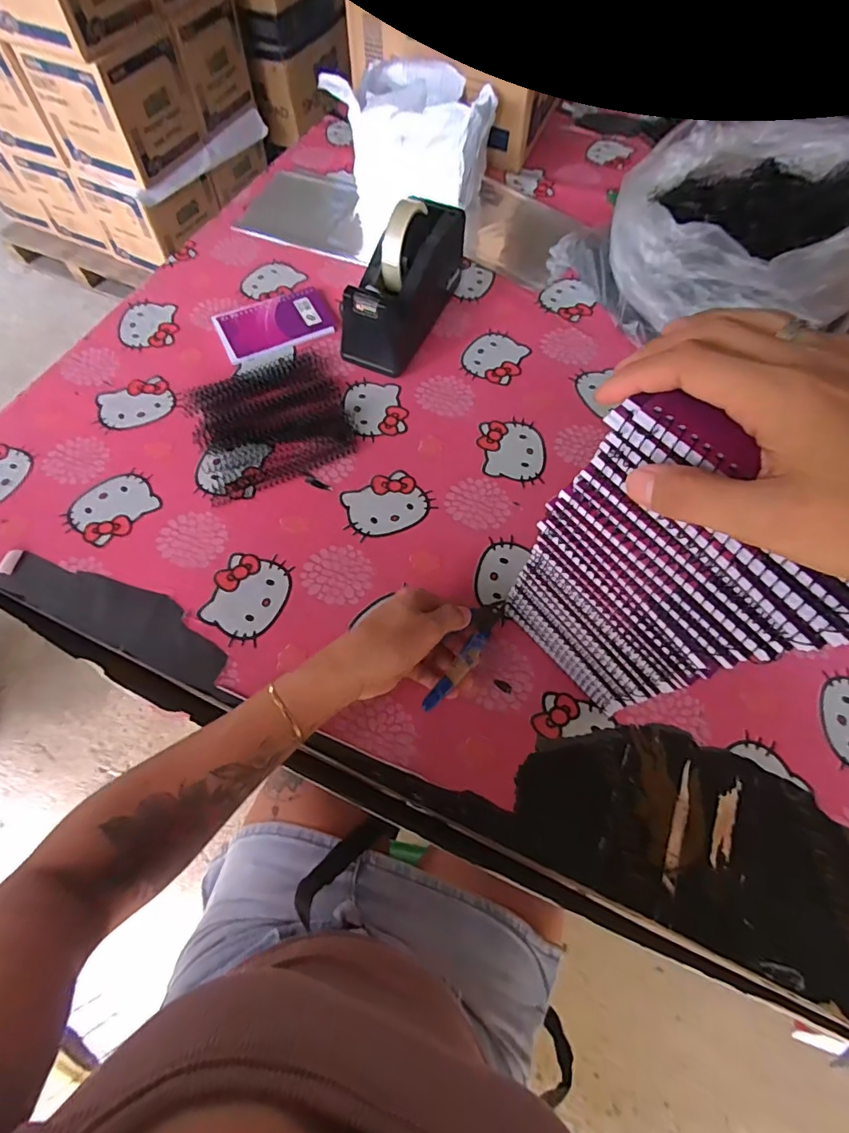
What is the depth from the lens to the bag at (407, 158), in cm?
71.3
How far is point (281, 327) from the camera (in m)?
0.619
